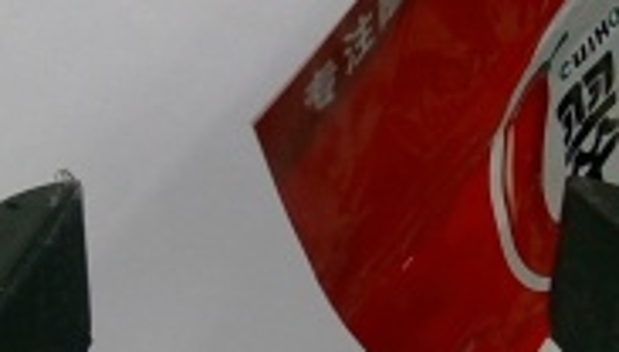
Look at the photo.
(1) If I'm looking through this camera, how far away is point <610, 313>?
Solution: Roughly 8.8 centimeters.
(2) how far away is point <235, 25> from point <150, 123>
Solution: Around 6.7 centimeters, point to point.
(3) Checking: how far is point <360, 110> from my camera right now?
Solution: I'd estimate 11.6 centimeters.
